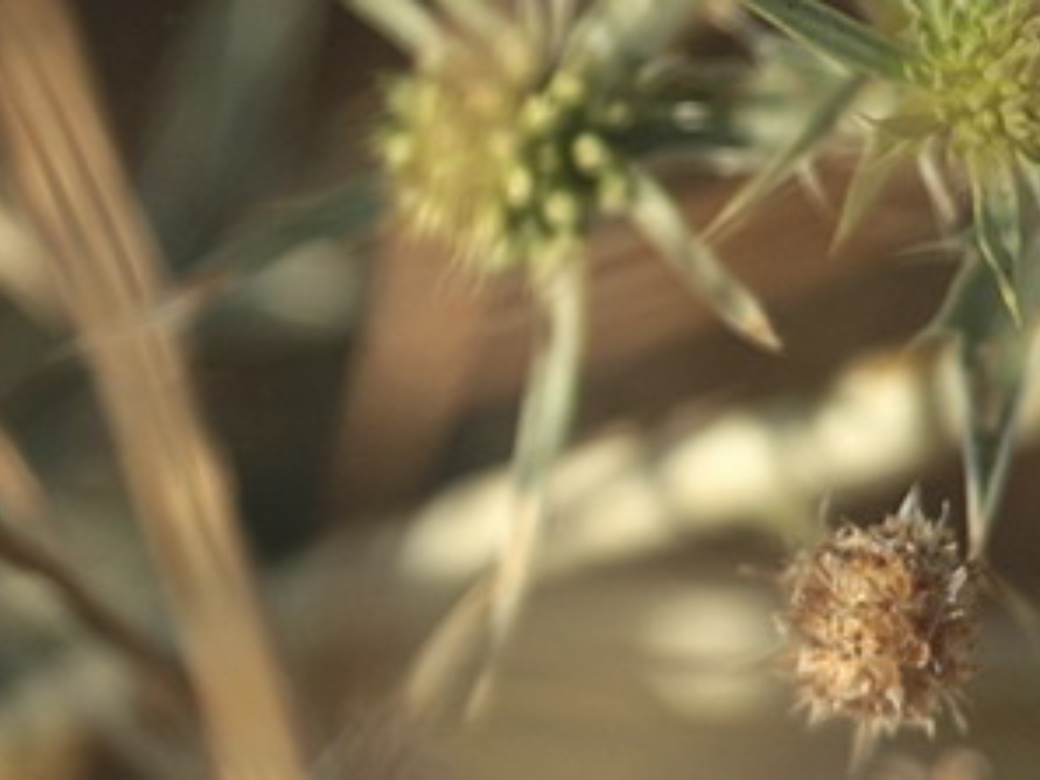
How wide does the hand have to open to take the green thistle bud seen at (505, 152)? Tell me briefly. The green thistle bud seen at (505, 152): about 1.3 cm.
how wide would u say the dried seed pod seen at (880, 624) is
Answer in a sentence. It's about 0.9 cm across.
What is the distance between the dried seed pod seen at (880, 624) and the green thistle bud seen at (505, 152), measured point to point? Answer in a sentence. My estimate is 3.2 cm.
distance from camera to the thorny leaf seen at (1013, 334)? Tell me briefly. Close to 16.9 cm.
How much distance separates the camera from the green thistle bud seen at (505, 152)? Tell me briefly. About 18.1 cm from the camera.
